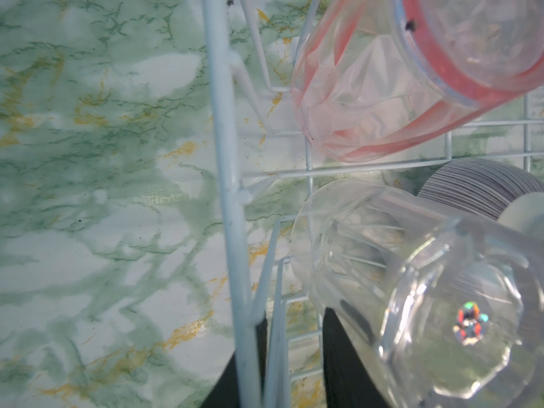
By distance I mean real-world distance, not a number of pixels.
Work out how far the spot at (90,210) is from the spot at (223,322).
11.0 cm
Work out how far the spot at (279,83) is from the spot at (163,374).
20.5 cm
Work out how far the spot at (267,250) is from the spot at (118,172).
10.8 cm
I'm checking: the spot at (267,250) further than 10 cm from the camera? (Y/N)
Y
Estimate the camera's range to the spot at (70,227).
15.3 cm
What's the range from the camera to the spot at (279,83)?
15.9 cm
